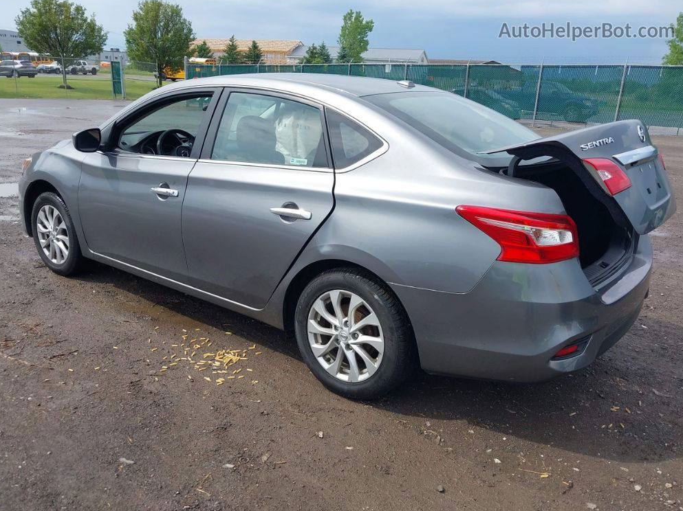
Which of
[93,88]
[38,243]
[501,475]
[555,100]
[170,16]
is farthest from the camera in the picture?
[170,16]

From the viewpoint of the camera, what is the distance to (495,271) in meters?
2.80

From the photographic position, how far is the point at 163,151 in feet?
15.8

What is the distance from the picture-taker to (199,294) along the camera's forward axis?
161 inches

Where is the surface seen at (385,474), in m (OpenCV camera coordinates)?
(0.20, 1.01, 2.81)

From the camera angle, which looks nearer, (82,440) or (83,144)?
(82,440)

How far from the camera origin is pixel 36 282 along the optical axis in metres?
5.09

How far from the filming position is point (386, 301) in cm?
312

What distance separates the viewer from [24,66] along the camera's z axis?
2128 inches

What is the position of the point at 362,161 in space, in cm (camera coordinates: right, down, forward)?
(12, -51, 329)

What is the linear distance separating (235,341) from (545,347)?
7.04 feet

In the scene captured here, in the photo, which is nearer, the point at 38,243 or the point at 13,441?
the point at 13,441

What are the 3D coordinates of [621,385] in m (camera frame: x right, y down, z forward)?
(1.69, 0.79, 3.67)

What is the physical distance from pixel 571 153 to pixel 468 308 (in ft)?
2.85

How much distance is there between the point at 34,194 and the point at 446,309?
4.03 metres

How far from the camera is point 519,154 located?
295 centimetres

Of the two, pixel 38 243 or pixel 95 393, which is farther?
pixel 38 243

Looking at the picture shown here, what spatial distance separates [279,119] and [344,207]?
86cm

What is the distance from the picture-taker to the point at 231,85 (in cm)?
398

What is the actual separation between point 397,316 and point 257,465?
986mm

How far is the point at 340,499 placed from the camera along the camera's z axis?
264 centimetres

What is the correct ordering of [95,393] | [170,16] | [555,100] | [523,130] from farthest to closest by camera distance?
1. [170,16]
2. [555,100]
3. [523,130]
4. [95,393]

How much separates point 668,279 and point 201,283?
422 cm
